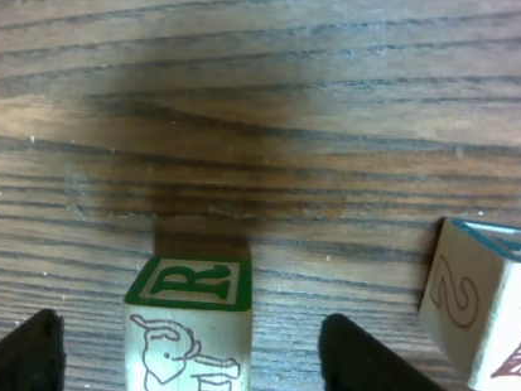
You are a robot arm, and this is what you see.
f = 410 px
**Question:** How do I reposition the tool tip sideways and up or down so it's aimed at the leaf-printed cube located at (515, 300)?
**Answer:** Right: 6 cm and up: 2 cm

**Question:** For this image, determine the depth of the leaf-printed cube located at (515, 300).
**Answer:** 8 cm

